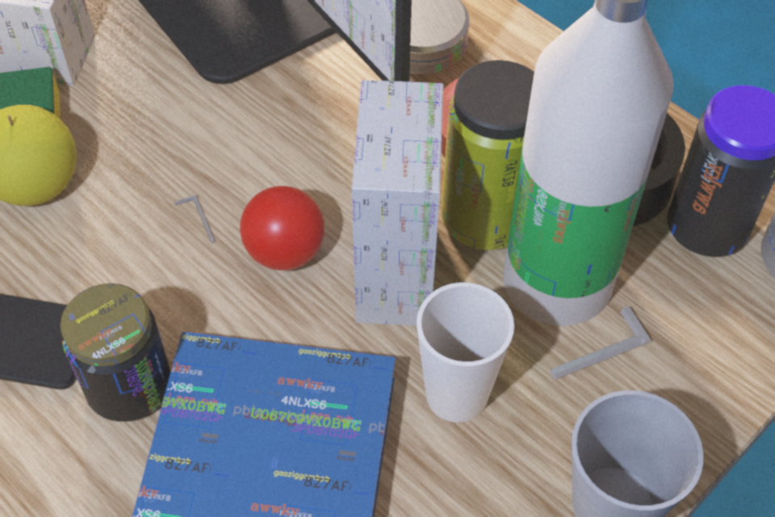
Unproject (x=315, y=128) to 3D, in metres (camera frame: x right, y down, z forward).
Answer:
(-0.063, -0.113, 1.031)

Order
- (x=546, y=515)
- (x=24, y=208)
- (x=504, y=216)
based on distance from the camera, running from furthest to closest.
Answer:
1. (x=24, y=208)
2. (x=504, y=216)
3. (x=546, y=515)

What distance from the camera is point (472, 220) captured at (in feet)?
3.034

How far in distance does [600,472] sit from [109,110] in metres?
0.526

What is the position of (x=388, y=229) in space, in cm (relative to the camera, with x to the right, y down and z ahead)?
(0.1, -2.0, 81.5)

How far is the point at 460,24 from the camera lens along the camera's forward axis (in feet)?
3.460

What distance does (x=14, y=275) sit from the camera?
94.2 centimetres

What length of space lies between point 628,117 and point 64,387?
0.457 m

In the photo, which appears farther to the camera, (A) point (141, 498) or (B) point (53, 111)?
(B) point (53, 111)

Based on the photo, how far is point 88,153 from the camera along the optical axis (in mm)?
1013

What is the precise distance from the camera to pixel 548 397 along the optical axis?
88.4cm

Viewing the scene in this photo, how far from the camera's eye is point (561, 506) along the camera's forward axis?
836 mm

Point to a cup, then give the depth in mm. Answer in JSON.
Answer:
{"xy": [462, 338], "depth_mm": 863}

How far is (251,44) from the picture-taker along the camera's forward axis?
107.4 centimetres

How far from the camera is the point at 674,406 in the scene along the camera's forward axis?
0.777 metres

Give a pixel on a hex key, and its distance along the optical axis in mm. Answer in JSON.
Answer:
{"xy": [200, 213], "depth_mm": 974}

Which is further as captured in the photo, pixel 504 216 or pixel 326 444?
pixel 504 216

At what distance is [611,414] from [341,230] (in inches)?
11.27

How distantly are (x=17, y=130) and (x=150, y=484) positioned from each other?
12.20 inches
